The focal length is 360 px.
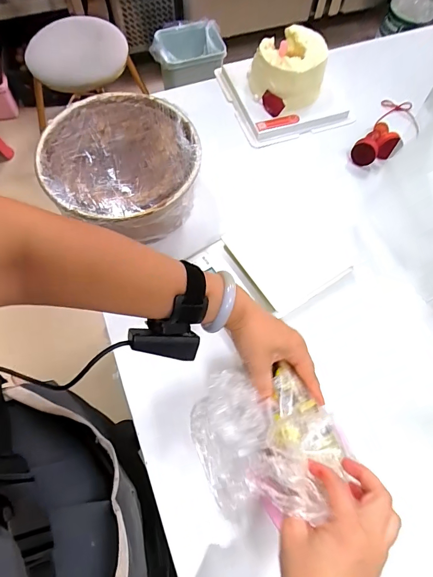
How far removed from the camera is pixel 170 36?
1.51 m

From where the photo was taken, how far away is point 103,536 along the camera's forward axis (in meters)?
0.32

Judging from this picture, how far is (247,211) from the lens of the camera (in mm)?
642

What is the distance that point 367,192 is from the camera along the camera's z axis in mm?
593

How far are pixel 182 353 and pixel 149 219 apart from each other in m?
0.19

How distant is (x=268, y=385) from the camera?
38.5 centimetres

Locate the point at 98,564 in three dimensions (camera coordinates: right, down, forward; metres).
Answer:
(-0.097, 0.227, 0.298)

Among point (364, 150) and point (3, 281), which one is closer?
point (3, 281)

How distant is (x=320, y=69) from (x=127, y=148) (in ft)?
1.18

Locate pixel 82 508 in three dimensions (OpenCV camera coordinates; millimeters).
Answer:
(-116, 190, 314)

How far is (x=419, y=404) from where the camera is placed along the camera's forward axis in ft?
1.64

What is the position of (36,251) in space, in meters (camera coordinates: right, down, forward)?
(-0.126, -0.026, 0.254)

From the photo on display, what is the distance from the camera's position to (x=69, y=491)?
31.6cm

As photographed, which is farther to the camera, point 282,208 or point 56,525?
point 282,208

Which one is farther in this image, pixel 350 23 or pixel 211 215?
pixel 350 23

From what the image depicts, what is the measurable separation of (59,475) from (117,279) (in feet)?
0.60

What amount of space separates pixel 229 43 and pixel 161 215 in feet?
5.46

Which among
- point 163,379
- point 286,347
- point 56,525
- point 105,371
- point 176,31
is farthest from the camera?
point 176,31

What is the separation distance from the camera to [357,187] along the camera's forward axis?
1.982 feet

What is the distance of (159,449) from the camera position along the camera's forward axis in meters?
0.45

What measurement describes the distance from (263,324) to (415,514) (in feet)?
1.12

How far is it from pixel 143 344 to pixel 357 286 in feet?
1.09

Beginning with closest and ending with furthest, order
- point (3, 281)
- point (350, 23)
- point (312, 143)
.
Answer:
point (3, 281)
point (312, 143)
point (350, 23)
